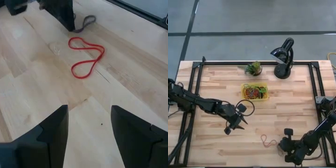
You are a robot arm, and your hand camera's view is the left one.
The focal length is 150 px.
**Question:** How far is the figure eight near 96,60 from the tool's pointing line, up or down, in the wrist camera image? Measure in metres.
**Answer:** 0.007 meters up

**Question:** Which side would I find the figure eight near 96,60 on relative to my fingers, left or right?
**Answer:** right

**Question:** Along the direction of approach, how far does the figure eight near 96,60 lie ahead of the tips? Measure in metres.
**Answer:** 0.165 meters

